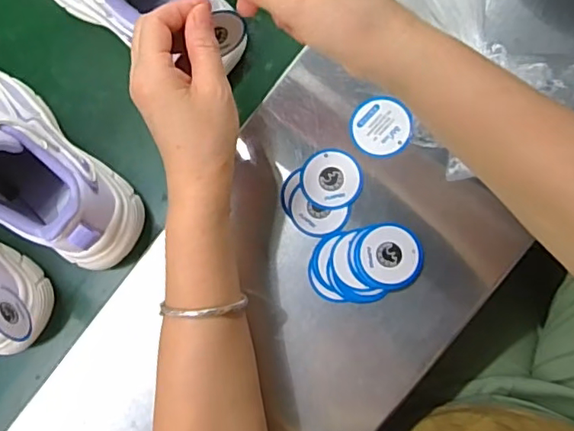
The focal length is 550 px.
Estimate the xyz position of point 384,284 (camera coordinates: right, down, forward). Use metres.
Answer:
(0.074, 0.054, 0.426)

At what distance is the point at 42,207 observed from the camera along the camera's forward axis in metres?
0.456

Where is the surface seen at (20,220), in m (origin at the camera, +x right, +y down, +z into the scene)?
(-0.201, 0.004, 0.398)

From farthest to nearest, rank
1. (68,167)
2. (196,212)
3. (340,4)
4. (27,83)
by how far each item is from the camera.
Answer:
(27,83), (68,167), (196,212), (340,4)

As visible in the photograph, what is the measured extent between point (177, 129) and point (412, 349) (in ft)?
0.810

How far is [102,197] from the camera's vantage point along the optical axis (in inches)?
16.89

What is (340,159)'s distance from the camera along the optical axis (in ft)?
1.464

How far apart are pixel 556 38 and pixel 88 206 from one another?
383 mm

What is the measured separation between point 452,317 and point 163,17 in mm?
302

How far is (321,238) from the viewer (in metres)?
0.439

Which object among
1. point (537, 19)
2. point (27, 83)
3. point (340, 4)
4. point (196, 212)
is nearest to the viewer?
point (340, 4)

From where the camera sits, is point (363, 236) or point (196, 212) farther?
point (363, 236)

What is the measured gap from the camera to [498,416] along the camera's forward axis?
47.5 cm

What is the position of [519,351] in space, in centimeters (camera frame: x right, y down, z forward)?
(24.1, 14.3, 58.4)

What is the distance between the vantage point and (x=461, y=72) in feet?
1.015

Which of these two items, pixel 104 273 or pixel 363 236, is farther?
pixel 104 273

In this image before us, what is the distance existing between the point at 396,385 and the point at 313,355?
6.7 centimetres

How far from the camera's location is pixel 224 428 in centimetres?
36.1

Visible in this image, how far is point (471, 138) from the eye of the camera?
0.320 meters

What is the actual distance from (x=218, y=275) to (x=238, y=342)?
0.052m

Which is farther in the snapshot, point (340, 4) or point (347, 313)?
point (347, 313)

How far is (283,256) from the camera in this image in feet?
1.503

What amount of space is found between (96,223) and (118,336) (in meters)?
0.101
